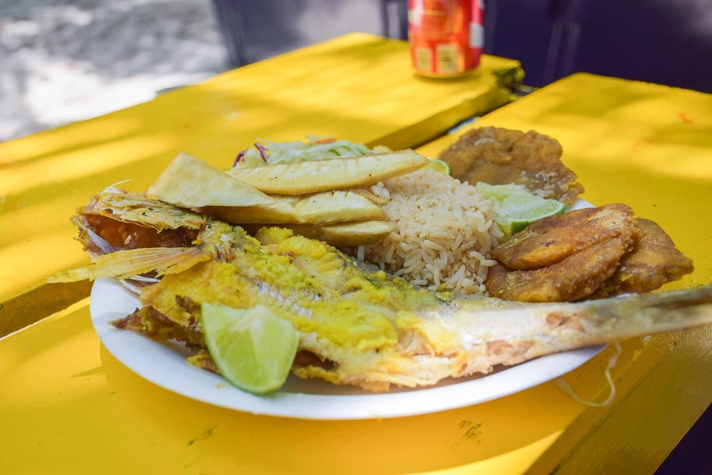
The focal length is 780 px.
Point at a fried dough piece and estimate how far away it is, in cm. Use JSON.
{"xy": [564, 254], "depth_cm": 41.9}
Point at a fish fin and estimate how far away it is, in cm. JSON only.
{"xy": [138, 263], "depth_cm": 39.8}
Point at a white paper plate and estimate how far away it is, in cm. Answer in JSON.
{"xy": [296, 388], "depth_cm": 36.9}
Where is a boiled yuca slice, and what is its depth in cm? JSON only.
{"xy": [329, 173], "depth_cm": 47.6}
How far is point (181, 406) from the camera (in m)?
0.391
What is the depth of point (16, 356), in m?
0.440
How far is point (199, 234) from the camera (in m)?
0.434
